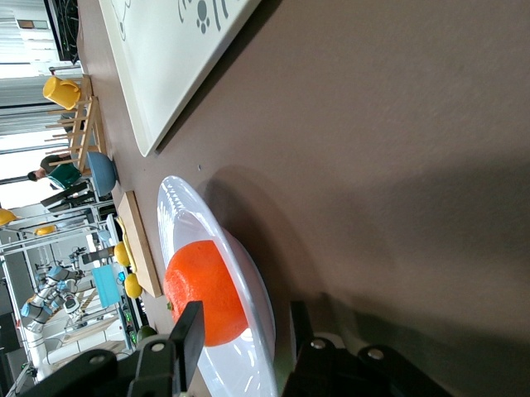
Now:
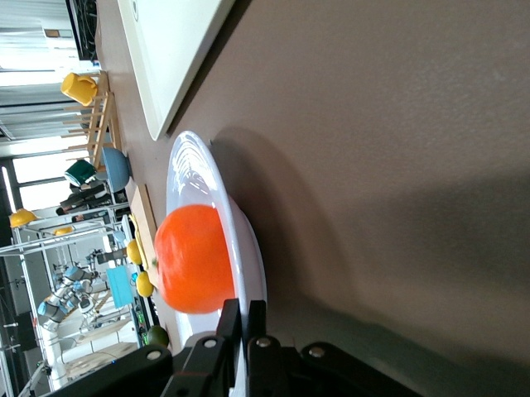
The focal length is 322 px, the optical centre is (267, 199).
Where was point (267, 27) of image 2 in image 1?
[254, 82]
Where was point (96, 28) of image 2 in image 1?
[78, 31]
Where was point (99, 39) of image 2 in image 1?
[81, 42]
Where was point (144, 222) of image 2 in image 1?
[132, 228]
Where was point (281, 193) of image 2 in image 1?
[268, 225]
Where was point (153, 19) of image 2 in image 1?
[142, 43]
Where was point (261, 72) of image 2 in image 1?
[248, 118]
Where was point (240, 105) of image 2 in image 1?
[229, 141]
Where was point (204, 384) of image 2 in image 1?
on the gripper
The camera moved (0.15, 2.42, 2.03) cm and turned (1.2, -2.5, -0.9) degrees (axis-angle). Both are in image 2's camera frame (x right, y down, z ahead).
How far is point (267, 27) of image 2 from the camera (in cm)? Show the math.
Match in image 1: (254, 82)
Lens distortion: small
With the camera's turn undone = (254, 82) rotated by (-1.2, 2.5, 0.9) degrees = (270, 90)
Shift in y = 90 - 27 = 63 px
Pixels from centre = 90 - 199 = -109 px
Depth = (focal length · move down - pixels from centre · move ahead) / shift = (322 · 2.42 - (-109) · 2.03) / 63 = (779.24 - (-221.27)) / 63 = 1000.51 / 63 = 15.9 cm
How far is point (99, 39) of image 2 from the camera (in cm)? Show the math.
Match in image 1: (81, 42)
Lens distortion: small
With the camera's turn undone = (81, 42) rotated by (-1.2, 2.5, 0.9) degrees = (103, 51)
Shift in y = 51 - 39 = 12 px
Pixels from centre = 51 - 199 = -148 px
Depth = (focal length · move down - pixels from centre · move ahead) / shift = (322 · 2.42 - (-148) · 2.03) / 12 = (779.24 - (-300.44)) / 12 = 1079.68 / 12 = 90.0 cm
